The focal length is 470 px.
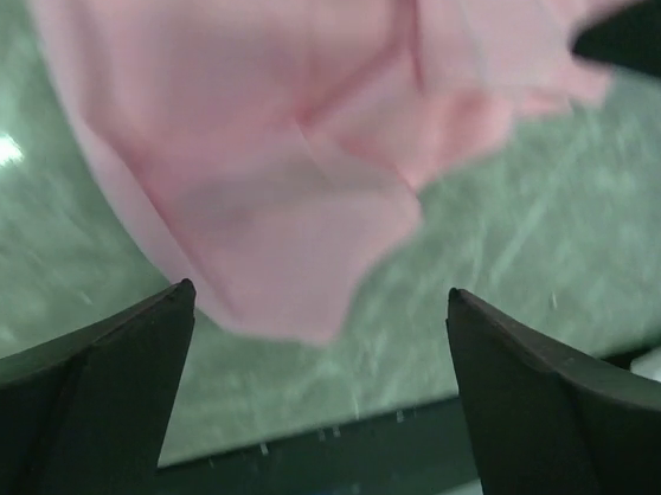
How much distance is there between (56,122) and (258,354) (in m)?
0.153

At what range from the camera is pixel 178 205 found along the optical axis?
20.6cm

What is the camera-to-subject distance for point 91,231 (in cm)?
19.6

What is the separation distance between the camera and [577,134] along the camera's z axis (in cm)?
29.1

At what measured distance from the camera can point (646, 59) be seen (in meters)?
0.182

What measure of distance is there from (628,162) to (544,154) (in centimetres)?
9.0

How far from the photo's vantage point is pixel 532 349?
92 millimetres

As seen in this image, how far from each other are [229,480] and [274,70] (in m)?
0.248

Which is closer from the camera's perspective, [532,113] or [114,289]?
[114,289]

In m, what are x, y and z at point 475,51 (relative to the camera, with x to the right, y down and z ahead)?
(0.067, -0.091, 0.211)

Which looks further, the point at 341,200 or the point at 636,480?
the point at 341,200

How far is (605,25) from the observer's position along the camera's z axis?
0.186 metres

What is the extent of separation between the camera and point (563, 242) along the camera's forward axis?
13.17 inches

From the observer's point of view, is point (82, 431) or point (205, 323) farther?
point (205, 323)

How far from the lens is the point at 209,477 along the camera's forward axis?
288 millimetres

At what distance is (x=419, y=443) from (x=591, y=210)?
221 millimetres

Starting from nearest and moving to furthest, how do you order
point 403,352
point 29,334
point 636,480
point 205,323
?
point 636,480
point 29,334
point 205,323
point 403,352

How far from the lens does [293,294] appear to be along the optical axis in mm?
253

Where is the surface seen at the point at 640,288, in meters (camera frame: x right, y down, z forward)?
(0.281, 0.037, 0.412)

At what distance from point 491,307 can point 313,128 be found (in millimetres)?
127

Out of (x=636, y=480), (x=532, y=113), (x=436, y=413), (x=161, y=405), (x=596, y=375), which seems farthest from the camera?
(x=436, y=413)

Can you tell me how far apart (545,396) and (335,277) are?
0.185 metres

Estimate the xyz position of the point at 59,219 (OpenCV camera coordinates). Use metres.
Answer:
(-0.110, -0.011, 0.188)
